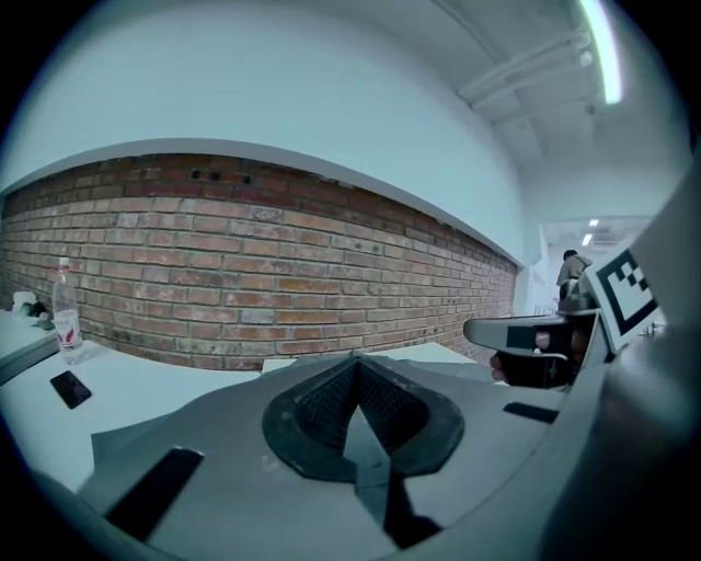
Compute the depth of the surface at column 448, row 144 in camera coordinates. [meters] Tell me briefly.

Around 0.724 metres.

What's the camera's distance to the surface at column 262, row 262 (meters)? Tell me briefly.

Maybe 0.510 metres.

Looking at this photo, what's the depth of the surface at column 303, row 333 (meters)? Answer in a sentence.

I'd estimate 0.585 metres.

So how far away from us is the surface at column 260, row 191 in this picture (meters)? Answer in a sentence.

Its depth is about 0.487 metres.

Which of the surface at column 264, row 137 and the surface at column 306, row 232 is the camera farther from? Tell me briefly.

Probably the surface at column 306, row 232.

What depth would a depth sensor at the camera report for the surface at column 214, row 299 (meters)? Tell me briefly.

Close to 0.443 metres.

